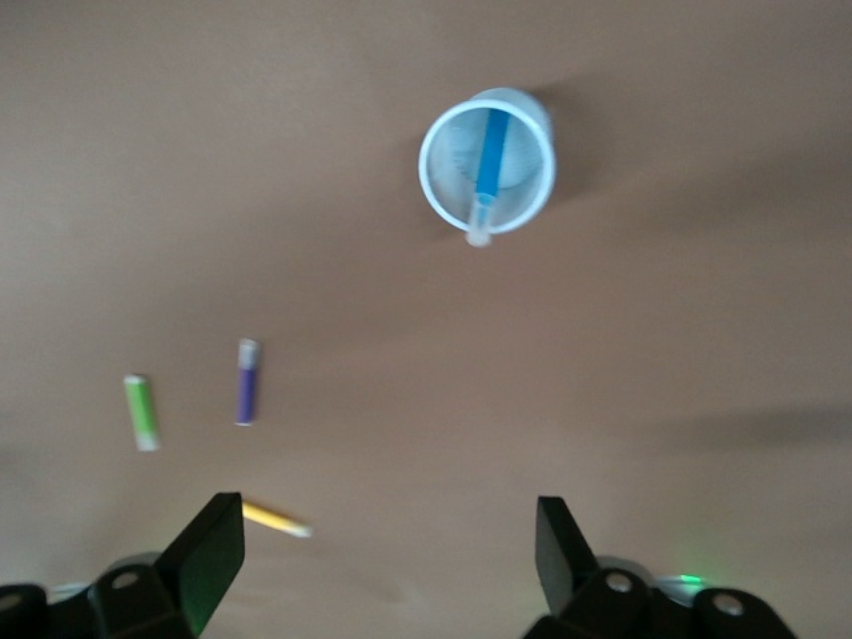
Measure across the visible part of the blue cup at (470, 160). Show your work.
Actual span ~ 8.8 cm
Edge pixels: (420, 160), (554, 160)
Apparent span = 554 - 420 = 134 px
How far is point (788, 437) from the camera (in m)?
0.50
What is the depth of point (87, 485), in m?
0.84
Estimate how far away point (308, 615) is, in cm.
88.3
